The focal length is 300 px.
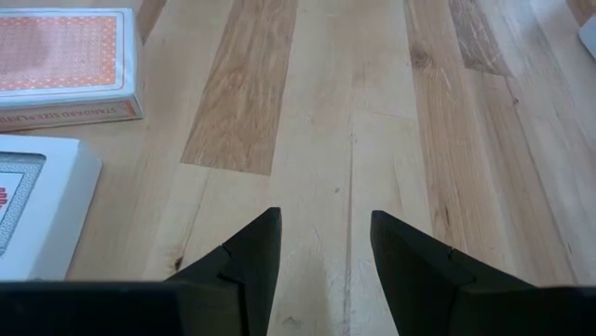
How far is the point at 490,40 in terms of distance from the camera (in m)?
0.25

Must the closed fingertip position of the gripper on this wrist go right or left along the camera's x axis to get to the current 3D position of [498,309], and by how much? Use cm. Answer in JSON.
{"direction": "right", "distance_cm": 2.1}

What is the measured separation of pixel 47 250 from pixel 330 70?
0.17m

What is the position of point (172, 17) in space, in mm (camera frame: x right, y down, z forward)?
(-85, -102, 203)

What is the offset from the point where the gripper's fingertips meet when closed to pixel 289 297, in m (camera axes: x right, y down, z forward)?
(-0.015, 0.037, 0.022)

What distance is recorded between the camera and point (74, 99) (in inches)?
5.60

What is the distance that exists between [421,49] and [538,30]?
0.430 ft

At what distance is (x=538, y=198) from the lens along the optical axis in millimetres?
179

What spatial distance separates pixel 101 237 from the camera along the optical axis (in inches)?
5.15

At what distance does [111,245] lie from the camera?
5.12 inches

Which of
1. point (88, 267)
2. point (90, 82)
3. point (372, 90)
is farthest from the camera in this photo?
point (372, 90)

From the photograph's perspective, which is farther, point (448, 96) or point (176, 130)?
point (448, 96)

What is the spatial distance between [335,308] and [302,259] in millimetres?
25

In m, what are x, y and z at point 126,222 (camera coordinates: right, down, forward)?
(-0.077, 0.024, 0.136)

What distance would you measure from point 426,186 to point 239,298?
0.14 meters

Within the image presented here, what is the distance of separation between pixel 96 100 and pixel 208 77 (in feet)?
0.20

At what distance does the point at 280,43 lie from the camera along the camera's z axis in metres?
0.21

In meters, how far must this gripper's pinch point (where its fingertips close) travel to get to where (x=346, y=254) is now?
0.04

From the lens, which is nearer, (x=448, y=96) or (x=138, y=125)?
(x=138, y=125)

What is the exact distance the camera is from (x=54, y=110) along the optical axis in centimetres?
14.4

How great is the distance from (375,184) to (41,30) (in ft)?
0.63

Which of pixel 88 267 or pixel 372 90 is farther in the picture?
pixel 372 90

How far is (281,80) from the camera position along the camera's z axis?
0.19 m

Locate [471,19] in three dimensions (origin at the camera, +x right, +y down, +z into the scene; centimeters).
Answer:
(15.0, -13.0, 26.0)

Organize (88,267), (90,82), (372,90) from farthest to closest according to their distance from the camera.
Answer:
(372,90), (90,82), (88,267)

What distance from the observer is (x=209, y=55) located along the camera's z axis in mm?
192

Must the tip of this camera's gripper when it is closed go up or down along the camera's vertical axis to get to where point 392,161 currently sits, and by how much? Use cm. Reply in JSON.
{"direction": "up", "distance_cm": 2.3}
